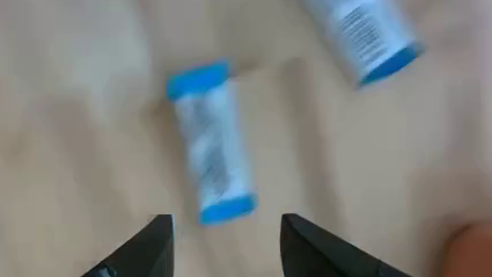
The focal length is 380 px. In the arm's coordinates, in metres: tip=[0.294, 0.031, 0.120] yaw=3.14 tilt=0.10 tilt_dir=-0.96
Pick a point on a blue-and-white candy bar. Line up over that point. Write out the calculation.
Blue-and-white candy bar: pixel (211, 144)
Going straight down, the gripper lands at: (230, 147)
Error right in the picture ≈ -0.011 m
Error up in the picture ≈ 0.002 m
Picture right, in the arm's axes = (cos(yaw), sin(yaw)) = (cos(3.14), sin(3.14)) = (-1.000, 0.002)
Picture up, in the arm's axes = (-sin(yaw), cos(yaw)) = (-0.002, -1.000)
Move = error right × picture right + error up × picture up = -0.011 × (-1.000, 0.002) + 0.002 × (-0.002, -1.000) = (0.011, -0.002) m
Target = tip + move = (0.294, 0.031) + (0.011, -0.002) = (0.305, 0.029) m
Distance to move = √(0.011² + (-0.002)²) = 0.011 m
Lined up before moving (within 0.02 m)? 0.011 < 0.02, so yes
